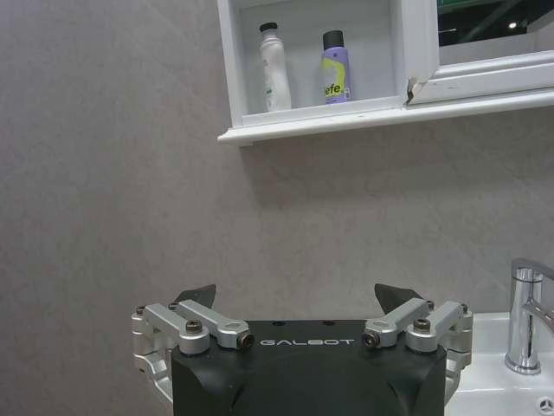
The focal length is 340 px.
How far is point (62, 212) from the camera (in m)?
0.746
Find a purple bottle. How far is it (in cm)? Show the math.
Location: (338, 90)
Endpoints: (322, 68), (349, 65)
Size in pixels = sqrt((349 - 322)**2 + (68 - 65)**2) = 27 px
True size ~ 4.4 cm
Depth = focal length * true size / size in pixels = 340 * 4.4 / 27 = 55.4 cm
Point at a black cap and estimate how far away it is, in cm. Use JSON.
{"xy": [333, 39], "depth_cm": 55.1}
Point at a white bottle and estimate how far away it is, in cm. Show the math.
Location: (278, 90)
Endpoints: (267, 23), (280, 110)
Size in pixels = sqrt((280 - 267)**2 + (110 - 23)**2) = 88 px
True size ~ 14.5 cm
Depth = focal length * true size / size in pixels = 340 * 14.5 / 88 = 56.0 cm
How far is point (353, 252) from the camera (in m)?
0.663
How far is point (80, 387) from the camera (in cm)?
80.8
